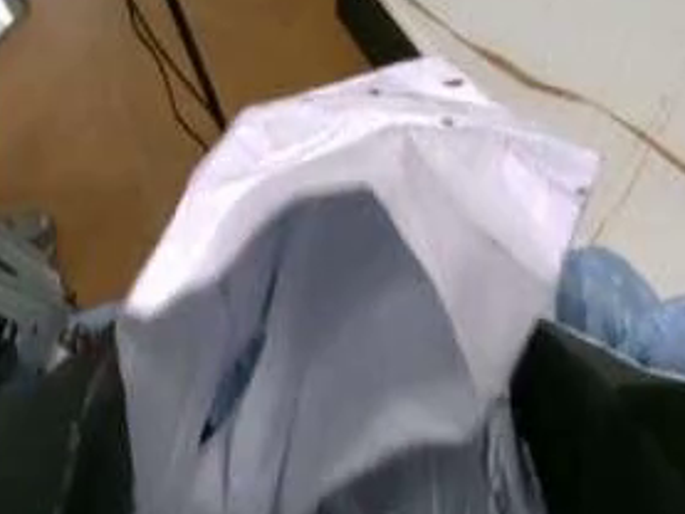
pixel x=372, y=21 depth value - 442 mm
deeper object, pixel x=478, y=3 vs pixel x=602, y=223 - pixel x=478, y=3
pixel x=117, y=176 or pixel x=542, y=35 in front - pixel x=542, y=35
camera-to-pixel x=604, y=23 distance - 399 mm
